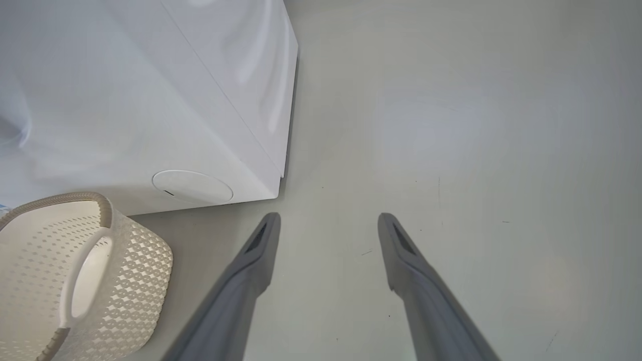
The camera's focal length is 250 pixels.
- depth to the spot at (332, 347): 27.8 centimetres
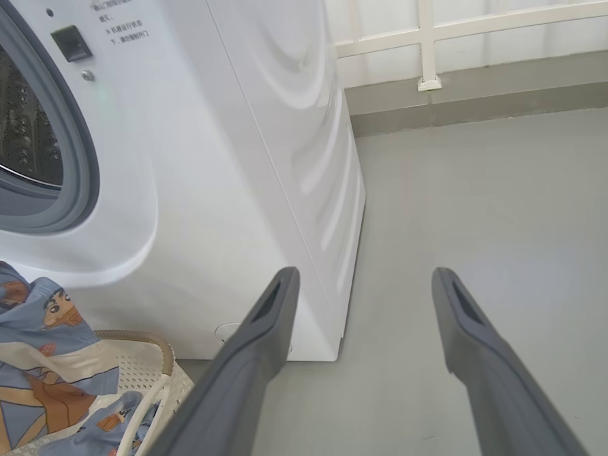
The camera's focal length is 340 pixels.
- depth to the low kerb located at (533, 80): 81.3 centimetres
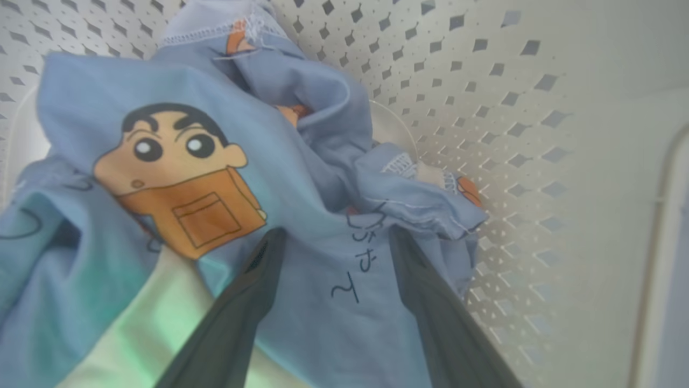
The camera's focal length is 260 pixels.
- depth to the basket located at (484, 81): 10.1 centimetres
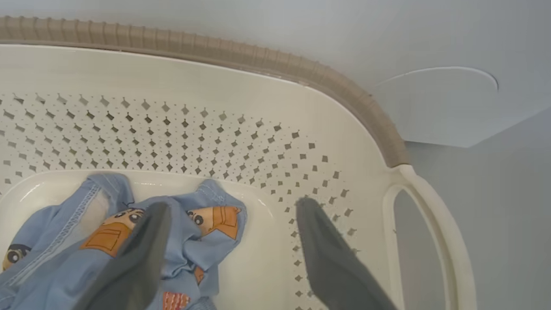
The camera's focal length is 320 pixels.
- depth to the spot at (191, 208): 25.8 centimetres
